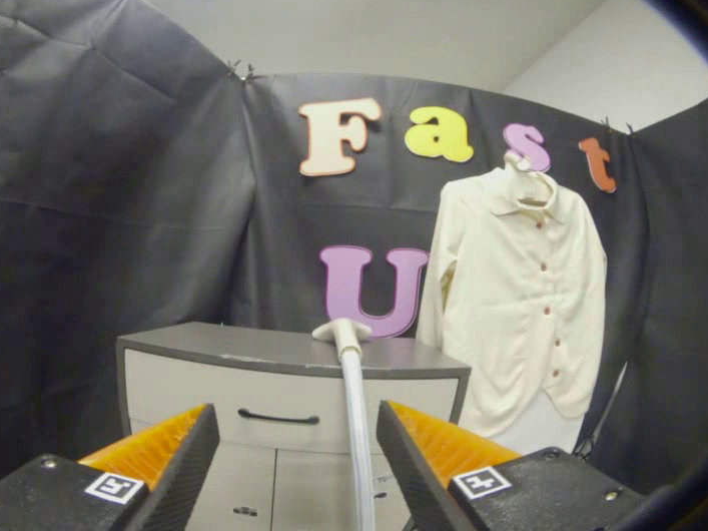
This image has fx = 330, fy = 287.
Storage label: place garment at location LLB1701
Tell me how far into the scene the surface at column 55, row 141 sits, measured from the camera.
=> 344 millimetres.
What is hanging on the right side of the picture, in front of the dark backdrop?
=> A cream buttoned shirt
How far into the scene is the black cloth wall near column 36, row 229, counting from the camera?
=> 344 millimetres.
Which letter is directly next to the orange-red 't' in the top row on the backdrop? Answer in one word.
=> s
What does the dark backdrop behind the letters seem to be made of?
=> It seems to be made of black fabric.
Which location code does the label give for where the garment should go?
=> LLB1701
